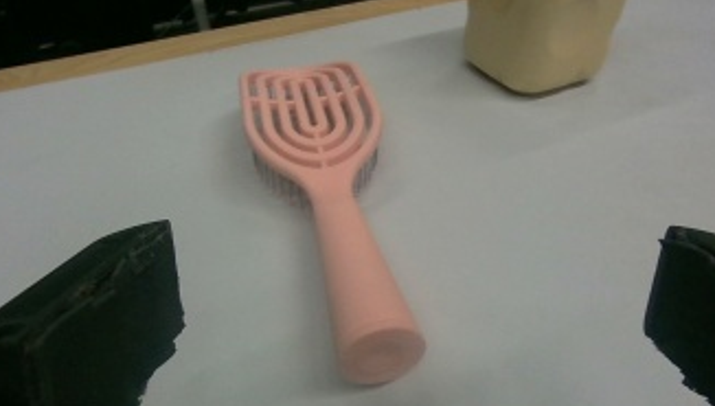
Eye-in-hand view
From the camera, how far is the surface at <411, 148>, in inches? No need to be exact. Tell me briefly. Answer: From the lens, the surface at <411, 148> is about 11 in away.
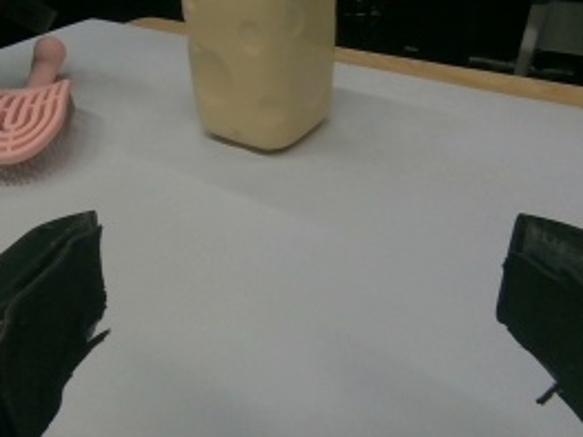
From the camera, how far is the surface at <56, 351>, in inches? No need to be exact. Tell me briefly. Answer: From the lens, the surface at <56, 351> is about 3 in away.
